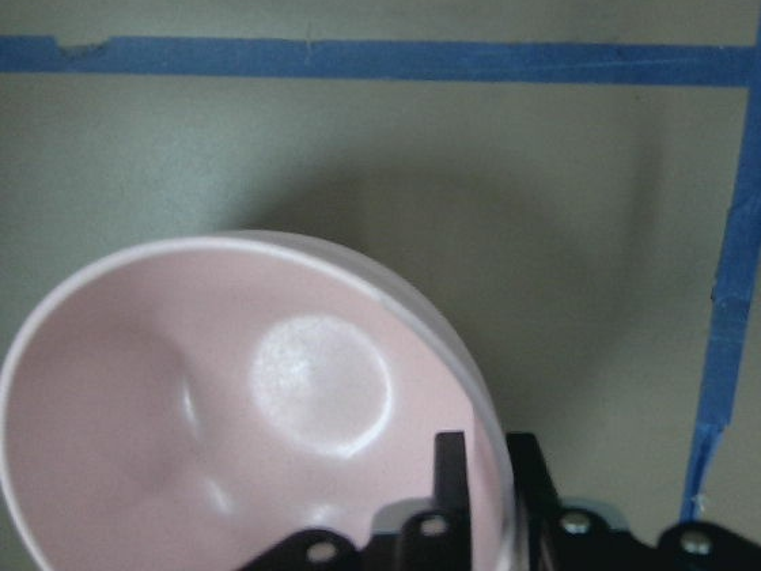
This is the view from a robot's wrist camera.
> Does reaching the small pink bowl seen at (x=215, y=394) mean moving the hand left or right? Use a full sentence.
To center on the small pink bowl seen at (x=215, y=394), the arm must translate left.
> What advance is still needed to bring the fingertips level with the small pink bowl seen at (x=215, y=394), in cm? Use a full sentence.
The along-axis distance from the fingertips to the small pink bowl seen at (x=215, y=394) works out to 2.4 cm.
